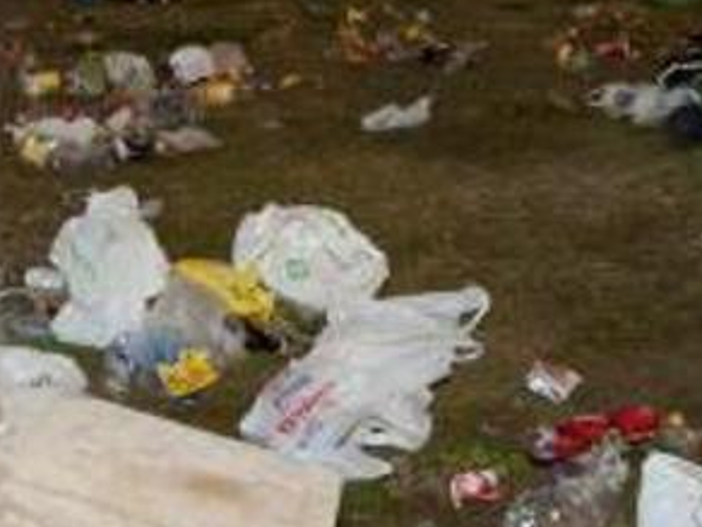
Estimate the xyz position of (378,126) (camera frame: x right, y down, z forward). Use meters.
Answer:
(0.12, -0.61, 7.28)

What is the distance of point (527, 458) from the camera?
4.07 metres

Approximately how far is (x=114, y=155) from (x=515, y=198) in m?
1.60

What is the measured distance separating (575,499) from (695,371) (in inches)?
41.0

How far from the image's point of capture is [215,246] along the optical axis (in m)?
5.53

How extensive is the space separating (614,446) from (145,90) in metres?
4.03

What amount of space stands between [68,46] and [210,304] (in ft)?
15.6

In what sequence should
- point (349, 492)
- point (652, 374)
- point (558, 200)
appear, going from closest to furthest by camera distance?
point (349, 492), point (652, 374), point (558, 200)

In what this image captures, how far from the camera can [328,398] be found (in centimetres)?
394

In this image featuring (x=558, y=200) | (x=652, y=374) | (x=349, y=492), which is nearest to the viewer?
(x=349, y=492)

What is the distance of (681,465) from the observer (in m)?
3.10

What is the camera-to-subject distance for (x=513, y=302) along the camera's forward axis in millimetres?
5174

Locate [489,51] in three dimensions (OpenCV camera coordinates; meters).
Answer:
(0.77, -1.18, 9.23)

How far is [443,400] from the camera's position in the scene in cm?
441

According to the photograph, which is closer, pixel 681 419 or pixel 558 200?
pixel 681 419

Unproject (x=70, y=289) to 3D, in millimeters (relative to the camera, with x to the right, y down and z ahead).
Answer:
(-810, 76, 4751)

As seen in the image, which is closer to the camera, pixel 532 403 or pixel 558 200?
pixel 532 403

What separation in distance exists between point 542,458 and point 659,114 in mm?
3678

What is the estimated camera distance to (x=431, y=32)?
384 inches

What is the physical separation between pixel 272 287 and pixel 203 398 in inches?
24.8

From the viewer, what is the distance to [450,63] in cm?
875

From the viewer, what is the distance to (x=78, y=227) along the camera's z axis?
4841 mm
